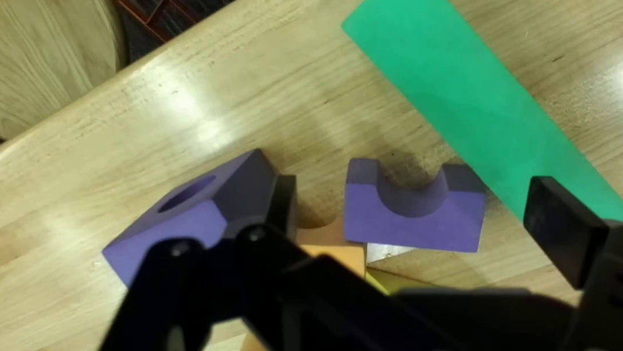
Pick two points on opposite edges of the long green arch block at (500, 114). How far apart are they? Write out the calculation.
True span ~ 3.6 cm
Edges: (457, 153), (526, 91)
Apparent span = sqrt((526 - 457)**2 + (153 - 91)**2) = 93 px
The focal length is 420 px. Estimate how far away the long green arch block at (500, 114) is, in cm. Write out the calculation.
Depth = focal length * true span / apparent span = 420 * 3.6 / 93 = 16.3 cm
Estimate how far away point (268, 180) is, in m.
0.265
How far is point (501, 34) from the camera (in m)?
0.232
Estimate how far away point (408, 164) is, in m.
0.264
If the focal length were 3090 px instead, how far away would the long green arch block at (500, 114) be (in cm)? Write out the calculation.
Depth = focal length * true span / apparent span = 3090 * 3.6 / 93 = 119.6 cm
